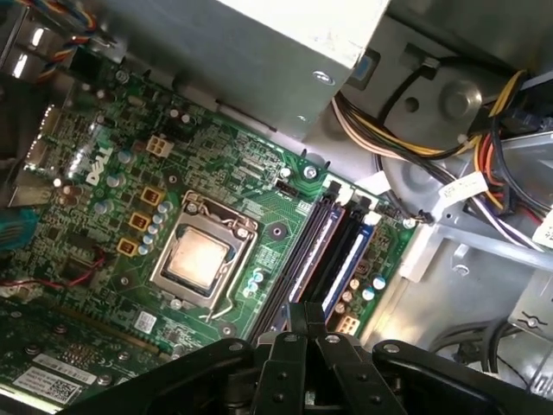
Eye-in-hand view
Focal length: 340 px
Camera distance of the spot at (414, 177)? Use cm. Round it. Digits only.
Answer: 23
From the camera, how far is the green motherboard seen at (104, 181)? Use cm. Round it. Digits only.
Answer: 22
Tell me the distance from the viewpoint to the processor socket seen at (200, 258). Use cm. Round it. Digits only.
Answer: 22
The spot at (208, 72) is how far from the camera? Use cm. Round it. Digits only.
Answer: 15
